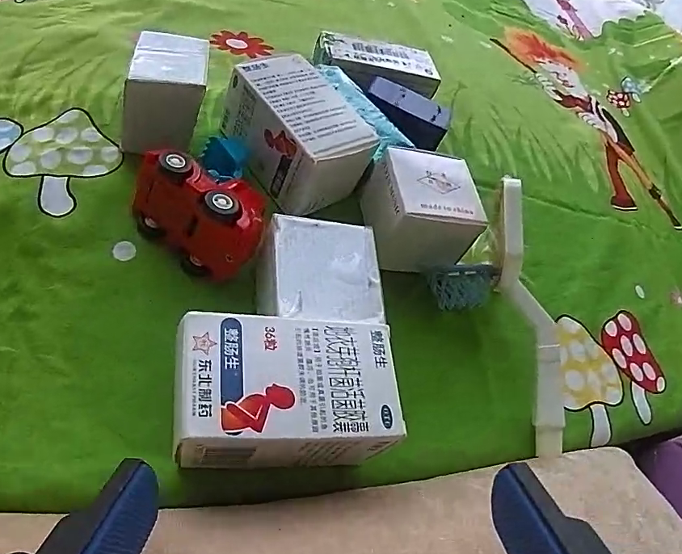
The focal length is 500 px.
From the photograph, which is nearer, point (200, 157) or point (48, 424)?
point (48, 424)

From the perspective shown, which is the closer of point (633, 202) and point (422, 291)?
point (422, 291)

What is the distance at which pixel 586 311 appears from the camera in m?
0.27

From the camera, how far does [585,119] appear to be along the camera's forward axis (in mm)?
409

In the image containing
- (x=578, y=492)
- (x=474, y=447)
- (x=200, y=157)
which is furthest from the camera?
(x=200, y=157)

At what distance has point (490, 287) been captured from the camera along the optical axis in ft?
0.72

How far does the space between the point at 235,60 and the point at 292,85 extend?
0.284ft

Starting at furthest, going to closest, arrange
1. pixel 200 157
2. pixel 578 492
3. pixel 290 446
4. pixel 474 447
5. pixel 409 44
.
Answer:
pixel 409 44 → pixel 200 157 → pixel 474 447 → pixel 578 492 → pixel 290 446

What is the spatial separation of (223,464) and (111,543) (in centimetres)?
7.6

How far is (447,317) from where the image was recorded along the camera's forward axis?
228 millimetres

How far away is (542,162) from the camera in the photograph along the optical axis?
333mm

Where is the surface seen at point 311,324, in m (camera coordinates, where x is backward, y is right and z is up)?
(-0.156, -0.009, -0.015)

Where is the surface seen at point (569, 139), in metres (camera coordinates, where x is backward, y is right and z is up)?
(-0.372, 0.187, 0.117)

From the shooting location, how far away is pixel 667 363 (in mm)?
278

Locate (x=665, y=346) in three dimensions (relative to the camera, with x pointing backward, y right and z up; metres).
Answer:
(-0.286, 0.221, -0.041)

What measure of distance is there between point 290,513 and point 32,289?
129mm

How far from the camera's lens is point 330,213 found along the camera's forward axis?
23.6cm

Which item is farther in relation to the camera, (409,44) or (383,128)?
(409,44)

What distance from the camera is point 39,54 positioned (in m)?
0.23

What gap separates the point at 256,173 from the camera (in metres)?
0.23

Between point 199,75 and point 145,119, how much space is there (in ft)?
0.10

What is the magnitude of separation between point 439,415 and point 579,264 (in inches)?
6.11

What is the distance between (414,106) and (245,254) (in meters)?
0.14
